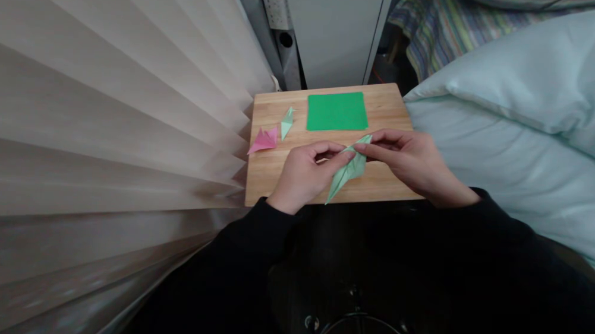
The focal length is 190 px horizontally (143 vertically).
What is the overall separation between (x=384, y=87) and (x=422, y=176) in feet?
1.428

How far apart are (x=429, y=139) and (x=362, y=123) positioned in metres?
0.266

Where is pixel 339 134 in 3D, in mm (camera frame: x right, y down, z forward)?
(102, -106, 443)

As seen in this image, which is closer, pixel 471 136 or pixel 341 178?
pixel 341 178

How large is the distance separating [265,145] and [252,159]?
53 mm

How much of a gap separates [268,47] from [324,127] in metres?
0.539

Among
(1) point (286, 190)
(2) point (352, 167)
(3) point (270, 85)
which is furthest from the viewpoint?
(3) point (270, 85)

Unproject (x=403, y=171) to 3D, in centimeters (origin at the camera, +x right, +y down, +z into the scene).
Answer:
(11.6, 0.7, 19.8)

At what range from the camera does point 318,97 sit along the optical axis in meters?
0.485

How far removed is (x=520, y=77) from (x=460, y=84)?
0.258 ft

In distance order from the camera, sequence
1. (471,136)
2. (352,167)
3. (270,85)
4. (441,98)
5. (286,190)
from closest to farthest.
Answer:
(286,190) < (352,167) < (471,136) < (441,98) < (270,85)

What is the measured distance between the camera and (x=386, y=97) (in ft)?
1.508

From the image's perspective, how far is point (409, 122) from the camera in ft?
1.387

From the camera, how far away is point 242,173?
1.636ft

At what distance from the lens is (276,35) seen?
645mm

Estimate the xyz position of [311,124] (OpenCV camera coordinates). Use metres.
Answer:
(0.035, -0.145, 0.467)

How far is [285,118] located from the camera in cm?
47.6

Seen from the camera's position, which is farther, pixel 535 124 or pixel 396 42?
pixel 396 42

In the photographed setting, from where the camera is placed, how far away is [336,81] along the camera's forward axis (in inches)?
28.12

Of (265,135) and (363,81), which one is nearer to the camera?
(265,135)

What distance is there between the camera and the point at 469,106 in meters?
0.342

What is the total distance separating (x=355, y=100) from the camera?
1.509 feet

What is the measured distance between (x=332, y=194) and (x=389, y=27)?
1287 mm
